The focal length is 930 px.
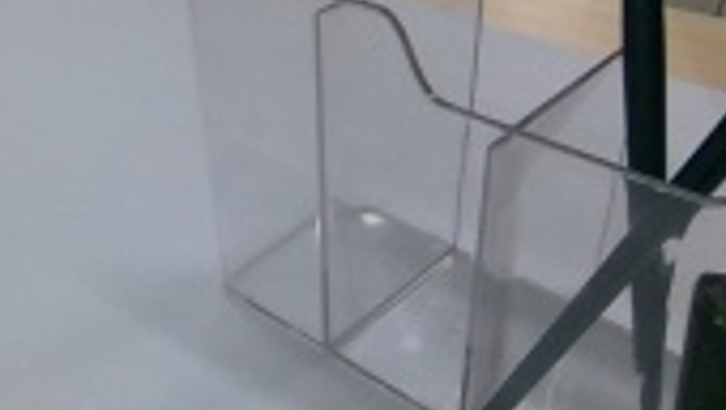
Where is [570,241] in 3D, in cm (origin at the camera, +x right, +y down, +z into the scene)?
(3.6, 0.7, 17.2)

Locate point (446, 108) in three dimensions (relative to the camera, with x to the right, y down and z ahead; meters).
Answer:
(0.014, -0.017, 0.175)

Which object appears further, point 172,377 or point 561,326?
point 172,377

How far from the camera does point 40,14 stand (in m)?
0.419

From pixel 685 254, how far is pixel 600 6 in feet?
0.255

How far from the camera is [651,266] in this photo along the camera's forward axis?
164 mm

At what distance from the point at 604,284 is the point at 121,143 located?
0.677 ft

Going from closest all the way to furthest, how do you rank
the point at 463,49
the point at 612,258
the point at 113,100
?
the point at 612,258
the point at 463,49
the point at 113,100

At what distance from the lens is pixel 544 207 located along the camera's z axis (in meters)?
0.172

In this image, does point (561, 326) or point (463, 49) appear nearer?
point (561, 326)

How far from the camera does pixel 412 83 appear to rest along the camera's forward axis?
0.177 m

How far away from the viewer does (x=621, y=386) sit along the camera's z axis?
0.597ft

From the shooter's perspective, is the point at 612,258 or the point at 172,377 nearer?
the point at 612,258

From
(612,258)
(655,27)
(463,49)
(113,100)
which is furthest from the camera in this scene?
(113,100)

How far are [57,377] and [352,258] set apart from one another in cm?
8.6

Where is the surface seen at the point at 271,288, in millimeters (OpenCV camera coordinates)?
(-25, 22, 246)

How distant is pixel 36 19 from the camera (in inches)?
16.40

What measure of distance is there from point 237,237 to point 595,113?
0.095m

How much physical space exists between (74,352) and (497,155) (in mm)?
132

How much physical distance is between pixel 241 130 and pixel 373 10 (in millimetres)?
58

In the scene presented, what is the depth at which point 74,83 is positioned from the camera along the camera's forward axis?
0.365 m

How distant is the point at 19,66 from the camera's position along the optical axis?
378mm

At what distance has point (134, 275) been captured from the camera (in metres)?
0.268
